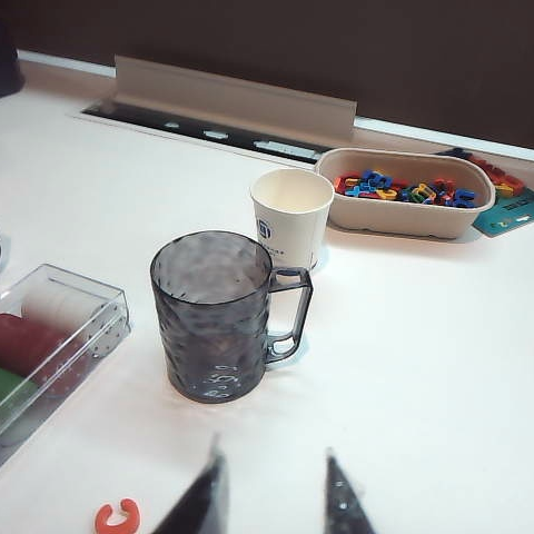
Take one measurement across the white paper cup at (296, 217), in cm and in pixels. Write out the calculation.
Real size ≈ 6.0 cm
Edge pixels: (255, 215), (326, 220)
Size in the image = sqrt((326 - 255)^2 + (220 - 215)^2) = 71 px
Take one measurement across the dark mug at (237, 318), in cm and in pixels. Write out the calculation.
Real size ≈ 11.4 cm
Edge pixels: (222, 231), (250, 389)
Size in the image = sqrt((250 - 222)^2 + (389 - 231)^2) = 160 px
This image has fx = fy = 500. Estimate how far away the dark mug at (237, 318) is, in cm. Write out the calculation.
Depth = focal length * real size / size in the image = 500 * 11.4 / 160 = 35.6 cm
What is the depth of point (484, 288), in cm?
48.4
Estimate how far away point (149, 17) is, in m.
0.740
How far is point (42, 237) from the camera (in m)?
0.487
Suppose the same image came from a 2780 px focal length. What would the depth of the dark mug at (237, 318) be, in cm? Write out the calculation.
Depth = focal length * real size / size in the image = 2780 * 11.4 / 160 = 198.1 cm
